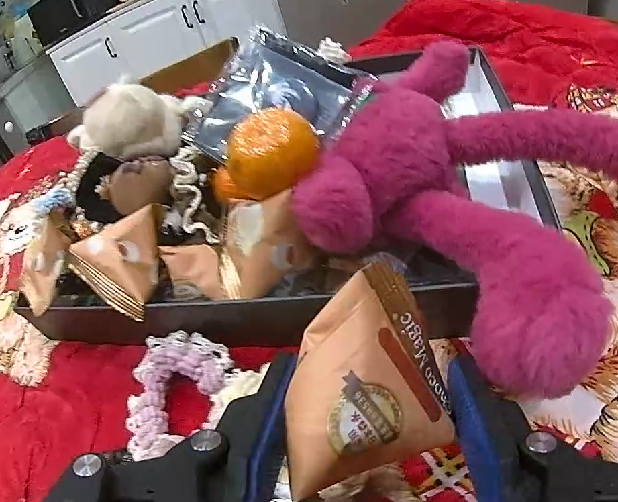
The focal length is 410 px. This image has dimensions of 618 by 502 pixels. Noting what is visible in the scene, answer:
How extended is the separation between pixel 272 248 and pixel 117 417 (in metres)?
0.127

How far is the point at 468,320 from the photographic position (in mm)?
153

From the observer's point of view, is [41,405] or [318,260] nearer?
[318,260]

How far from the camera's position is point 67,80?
5.625ft

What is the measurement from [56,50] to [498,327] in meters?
2.223

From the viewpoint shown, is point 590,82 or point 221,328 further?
point 590,82

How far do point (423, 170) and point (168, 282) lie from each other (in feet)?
0.422

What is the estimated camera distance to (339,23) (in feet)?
3.418

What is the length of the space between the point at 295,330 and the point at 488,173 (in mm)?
140

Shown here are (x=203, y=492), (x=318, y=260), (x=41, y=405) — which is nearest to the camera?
(x=203, y=492)

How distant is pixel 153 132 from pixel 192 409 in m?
0.173

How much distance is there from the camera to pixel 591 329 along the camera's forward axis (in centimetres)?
8.5

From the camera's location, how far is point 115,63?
1637 millimetres

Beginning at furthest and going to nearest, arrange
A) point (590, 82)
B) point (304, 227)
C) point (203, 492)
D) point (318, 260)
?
point (590, 82)
point (318, 260)
point (304, 227)
point (203, 492)

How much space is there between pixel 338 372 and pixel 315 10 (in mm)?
1166

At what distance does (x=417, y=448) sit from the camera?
3.39 inches

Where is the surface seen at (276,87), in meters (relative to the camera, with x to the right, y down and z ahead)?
(-0.017, -0.078, 0.188)

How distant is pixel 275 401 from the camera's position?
3.75 inches

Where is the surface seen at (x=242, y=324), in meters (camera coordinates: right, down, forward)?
(-0.029, 0.031, 0.175)

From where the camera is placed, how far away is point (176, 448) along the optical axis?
0.076 m

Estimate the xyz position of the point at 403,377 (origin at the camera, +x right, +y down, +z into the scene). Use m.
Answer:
(0.021, 0.029, 0.088)

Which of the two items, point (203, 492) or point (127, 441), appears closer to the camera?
point (203, 492)

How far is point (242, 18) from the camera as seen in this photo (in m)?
1.442
